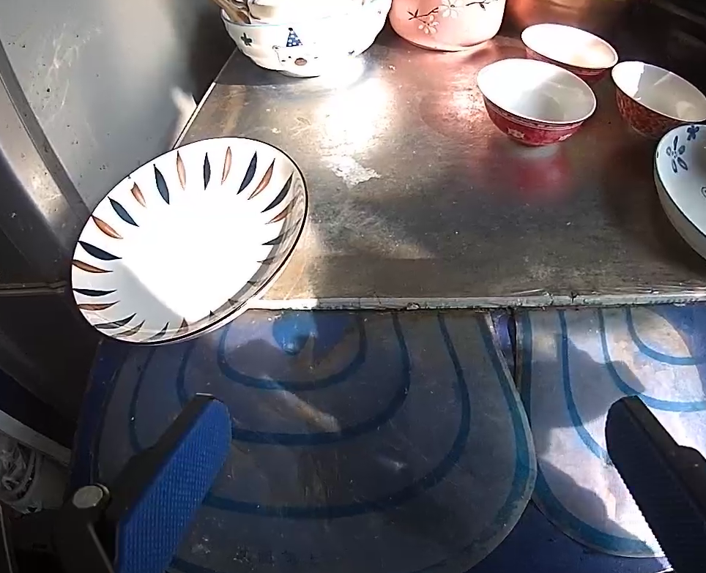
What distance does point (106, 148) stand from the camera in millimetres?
384

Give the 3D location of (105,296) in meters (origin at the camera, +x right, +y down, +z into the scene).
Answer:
(-0.189, 0.009, 0.305)

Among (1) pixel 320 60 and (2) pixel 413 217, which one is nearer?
(2) pixel 413 217

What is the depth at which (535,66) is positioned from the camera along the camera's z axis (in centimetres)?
36.8

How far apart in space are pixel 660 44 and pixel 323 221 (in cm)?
50.2

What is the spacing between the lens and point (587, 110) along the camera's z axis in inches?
12.89

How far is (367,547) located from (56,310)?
0.407 m

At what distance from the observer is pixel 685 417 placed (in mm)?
220

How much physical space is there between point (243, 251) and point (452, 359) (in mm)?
168

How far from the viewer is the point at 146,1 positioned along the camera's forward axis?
1.291 feet

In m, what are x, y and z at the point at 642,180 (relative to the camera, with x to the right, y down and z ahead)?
(0.256, -0.095, 0.334)

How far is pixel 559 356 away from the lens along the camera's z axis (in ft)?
0.850

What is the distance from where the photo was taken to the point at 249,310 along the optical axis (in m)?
0.310

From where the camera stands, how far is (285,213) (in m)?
0.330

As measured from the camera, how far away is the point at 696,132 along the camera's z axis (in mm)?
312

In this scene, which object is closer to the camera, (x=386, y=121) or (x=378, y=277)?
(x=378, y=277)

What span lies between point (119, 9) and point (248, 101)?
18.5cm

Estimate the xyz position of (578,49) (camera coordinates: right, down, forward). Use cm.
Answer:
(25.1, -27.6, 41.9)

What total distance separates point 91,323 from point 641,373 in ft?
1.197

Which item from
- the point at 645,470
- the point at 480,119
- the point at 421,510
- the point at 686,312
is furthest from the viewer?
the point at 480,119

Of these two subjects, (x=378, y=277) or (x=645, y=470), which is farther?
(x=378, y=277)

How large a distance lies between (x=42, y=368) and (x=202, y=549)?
0.572 m

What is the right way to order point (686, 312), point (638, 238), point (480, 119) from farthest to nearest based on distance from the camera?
point (480, 119)
point (638, 238)
point (686, 312)
